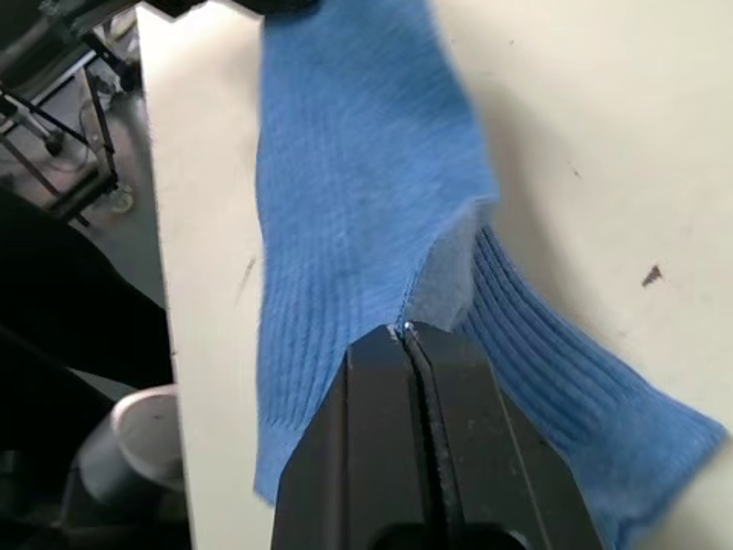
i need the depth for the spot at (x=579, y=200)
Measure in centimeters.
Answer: approximately 18.5 centimeters
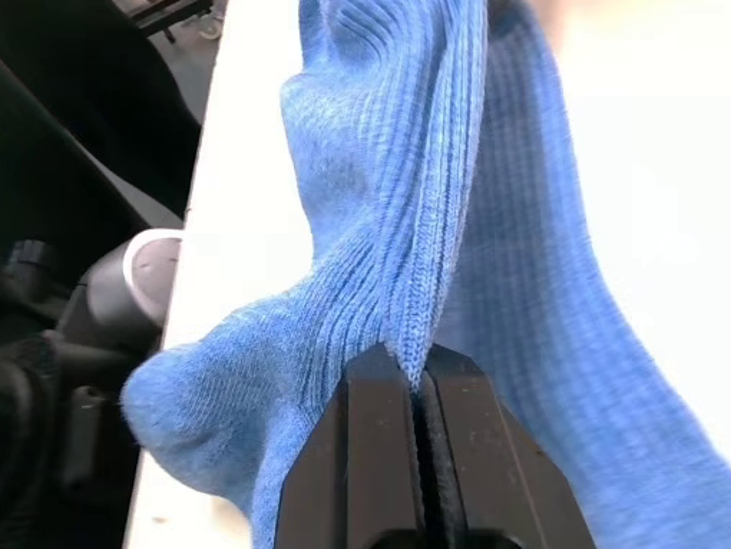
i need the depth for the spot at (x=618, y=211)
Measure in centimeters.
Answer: approximately 13.9 centimeters
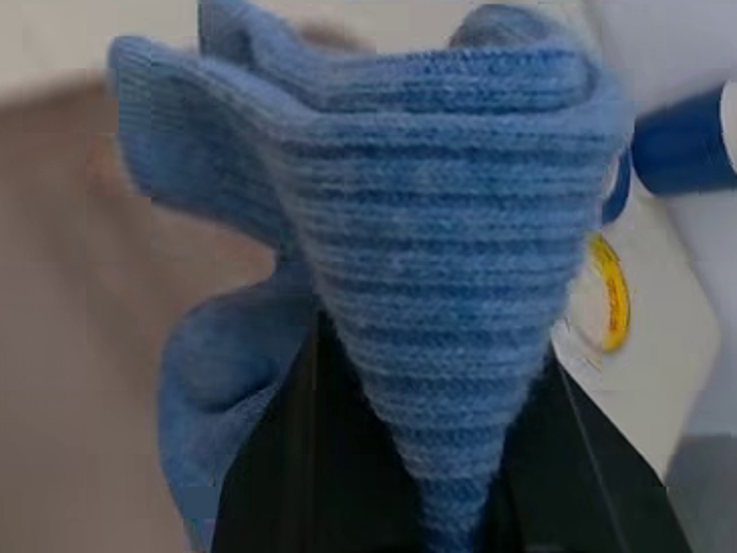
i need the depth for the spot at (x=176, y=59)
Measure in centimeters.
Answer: approximately 8.4 centimeters
